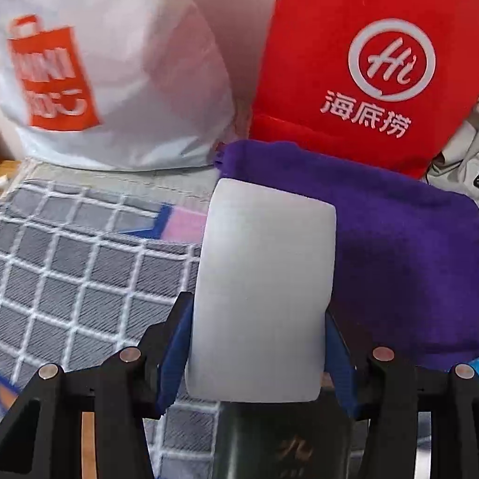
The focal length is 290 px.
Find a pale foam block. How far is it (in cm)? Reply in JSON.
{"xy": [264, 288], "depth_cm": 9.4}
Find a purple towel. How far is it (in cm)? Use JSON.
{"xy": [414, 269], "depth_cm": 27.9}
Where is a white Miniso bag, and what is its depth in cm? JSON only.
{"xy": [113, 71], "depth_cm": 15.1}
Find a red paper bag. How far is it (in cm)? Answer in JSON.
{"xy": [386, 46], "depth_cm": 19.6}
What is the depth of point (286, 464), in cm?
11.8
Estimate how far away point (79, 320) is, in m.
0.19
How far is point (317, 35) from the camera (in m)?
0.20
